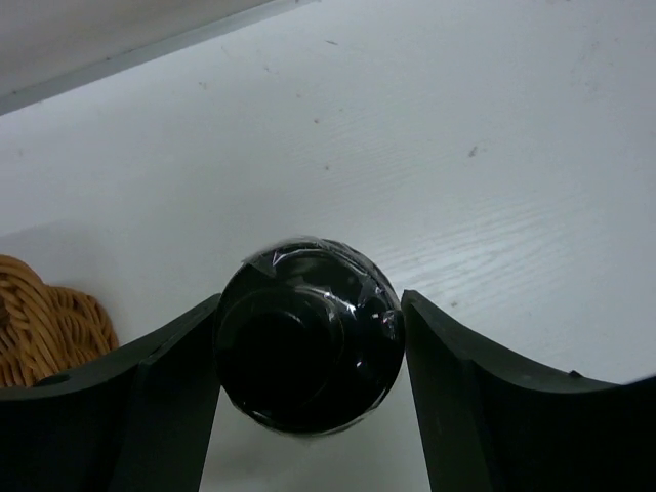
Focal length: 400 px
1. Is pixel x=458, y=232 nearer the camera than pixel x=521, y=457, or is it the reverse?
pixel x=521, y=457
2. Is pixel x=478, y=230 nearer the camera than pixel x=294, y=274, or is it the reverse?
pixel x=294, y=274
3. Is pixel x=144, y=256 nearer the camera than pixel x=310, y=278, or is it the reverse?
pixel x=310, y=278
4. What is the depth value of pixel x=243, y=466 (centimetres)? Just the number.
21.3
